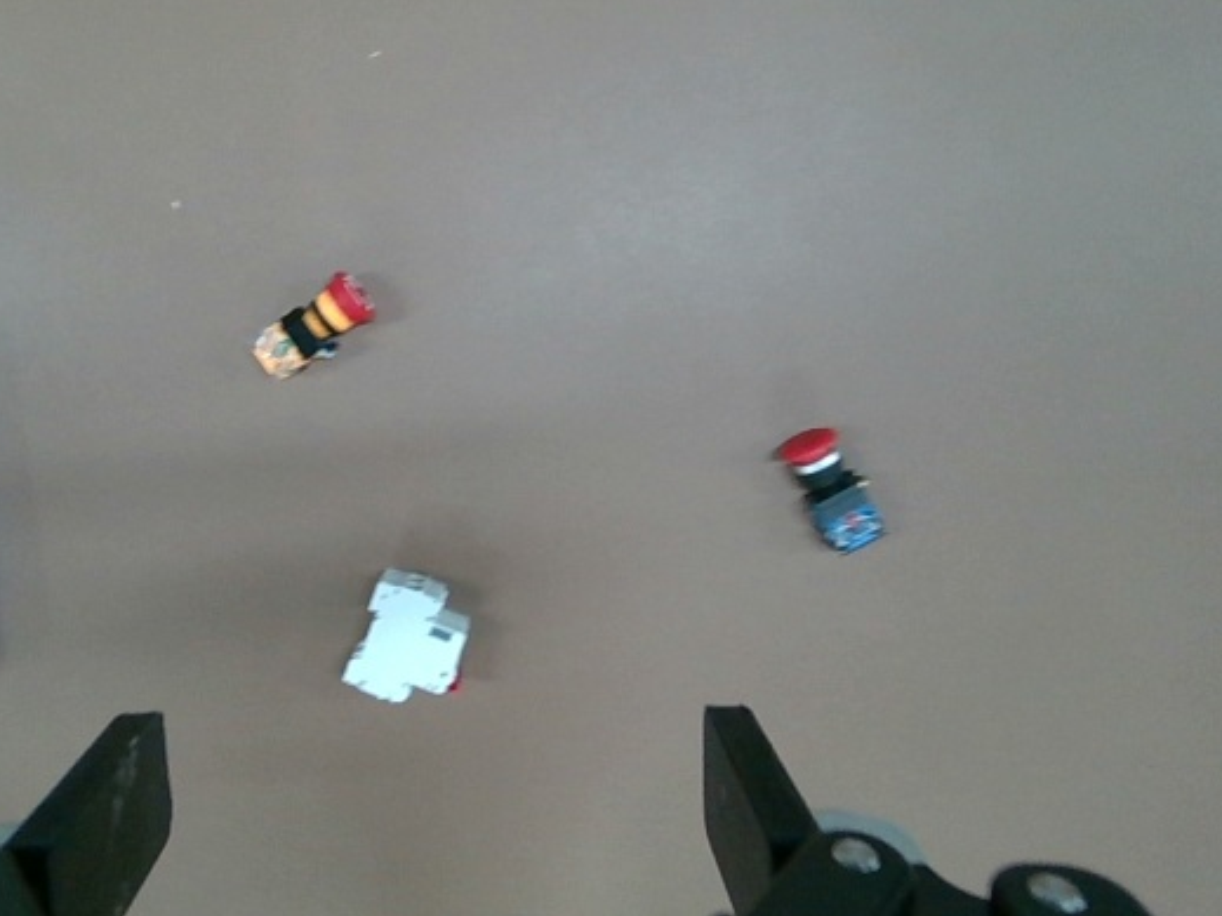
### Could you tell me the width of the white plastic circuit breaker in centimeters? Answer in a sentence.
The true width of the white plastic circuit breaker is 6.2 centimeters.

